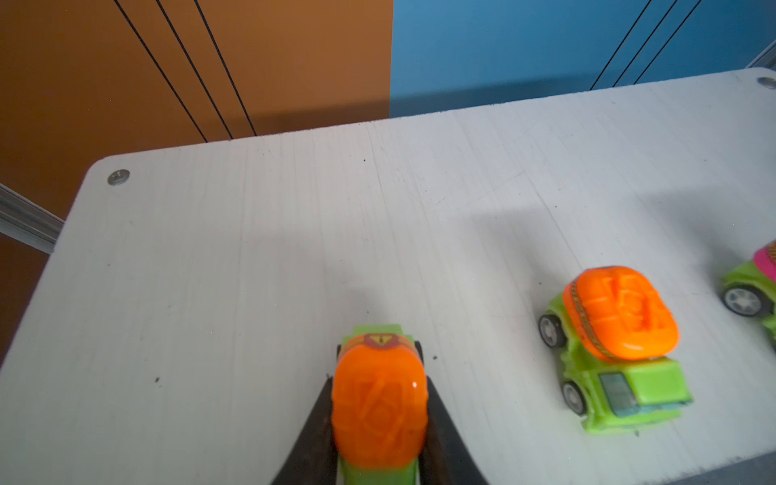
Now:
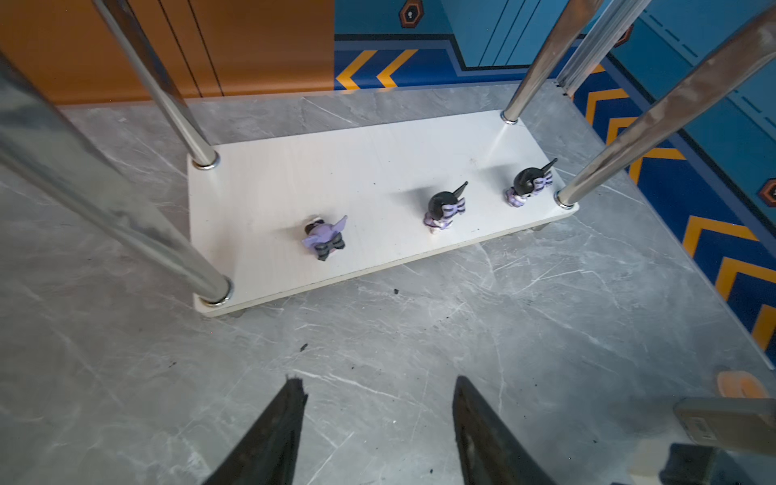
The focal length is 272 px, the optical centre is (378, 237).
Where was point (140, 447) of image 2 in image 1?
out of view
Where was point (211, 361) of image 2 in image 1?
out of view
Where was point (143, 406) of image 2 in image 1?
out of view
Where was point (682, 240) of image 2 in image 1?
out of view
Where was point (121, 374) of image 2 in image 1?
out of view
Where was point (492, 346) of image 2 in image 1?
out of view
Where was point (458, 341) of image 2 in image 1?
out of view
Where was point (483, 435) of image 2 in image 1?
on the gripper
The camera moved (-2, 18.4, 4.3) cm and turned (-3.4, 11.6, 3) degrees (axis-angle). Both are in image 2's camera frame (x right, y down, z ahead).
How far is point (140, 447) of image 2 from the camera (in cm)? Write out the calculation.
Match in image 1: out of view, so can't triangulate
Estimated depth: about 26.1 cm
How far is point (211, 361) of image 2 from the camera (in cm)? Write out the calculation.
Match in image 1: out of view, so can't triangulate
Estimated depth: about 30.0 cm
